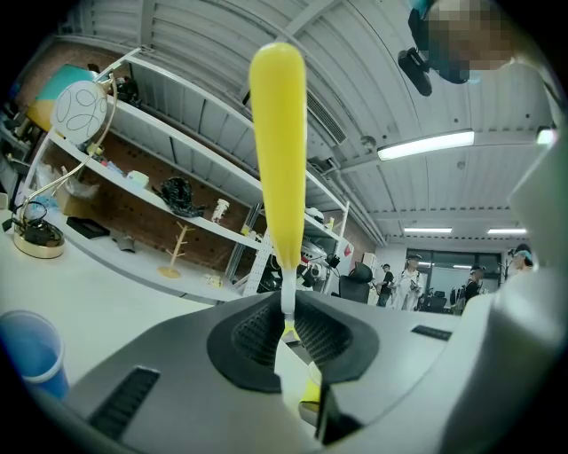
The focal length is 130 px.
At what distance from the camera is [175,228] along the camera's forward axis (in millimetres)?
1166

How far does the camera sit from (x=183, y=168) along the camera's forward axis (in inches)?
45.04

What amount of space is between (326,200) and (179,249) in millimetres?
1870

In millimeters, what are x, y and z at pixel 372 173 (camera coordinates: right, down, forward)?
(1660, -1014, 2243)

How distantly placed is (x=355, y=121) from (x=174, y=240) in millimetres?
2710

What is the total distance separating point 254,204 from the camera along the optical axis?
152.5cm

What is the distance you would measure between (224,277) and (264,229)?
0.798 metres

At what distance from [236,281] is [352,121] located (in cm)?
264.0

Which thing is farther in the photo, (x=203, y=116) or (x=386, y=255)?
(x=386, y=255)

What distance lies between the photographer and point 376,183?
2421 millimetres

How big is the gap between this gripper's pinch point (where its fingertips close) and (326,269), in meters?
1.560

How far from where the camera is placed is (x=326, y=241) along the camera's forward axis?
1.914m

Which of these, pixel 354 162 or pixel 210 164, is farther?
pixel 354 162

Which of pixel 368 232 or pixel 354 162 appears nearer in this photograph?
pixel 354 162

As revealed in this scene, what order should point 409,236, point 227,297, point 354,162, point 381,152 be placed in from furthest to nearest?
1. point 409,236
2. point 354,162
3. point 381,152
4. point 227,297

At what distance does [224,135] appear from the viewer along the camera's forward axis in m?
1.155

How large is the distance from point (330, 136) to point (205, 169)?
1.604 m

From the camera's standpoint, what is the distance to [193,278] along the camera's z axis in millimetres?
863

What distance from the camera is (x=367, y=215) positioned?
2.974 m

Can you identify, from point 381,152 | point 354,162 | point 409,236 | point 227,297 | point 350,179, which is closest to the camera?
point 227,297

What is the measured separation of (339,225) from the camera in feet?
5.996

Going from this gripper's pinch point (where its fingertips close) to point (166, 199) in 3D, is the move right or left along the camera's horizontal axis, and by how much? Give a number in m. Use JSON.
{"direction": "left", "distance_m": 0.719}

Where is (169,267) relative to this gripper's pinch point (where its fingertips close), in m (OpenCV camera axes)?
(-0.803, 0.233, 0.615)

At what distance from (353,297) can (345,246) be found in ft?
3.085

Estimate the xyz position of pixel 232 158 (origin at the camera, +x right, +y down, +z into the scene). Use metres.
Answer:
(-0.660, -0.820, 1.465)

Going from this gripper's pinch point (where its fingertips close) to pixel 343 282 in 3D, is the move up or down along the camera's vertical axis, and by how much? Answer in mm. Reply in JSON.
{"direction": "down", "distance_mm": 455}

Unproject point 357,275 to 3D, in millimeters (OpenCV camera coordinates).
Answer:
(662, 467, 1130)
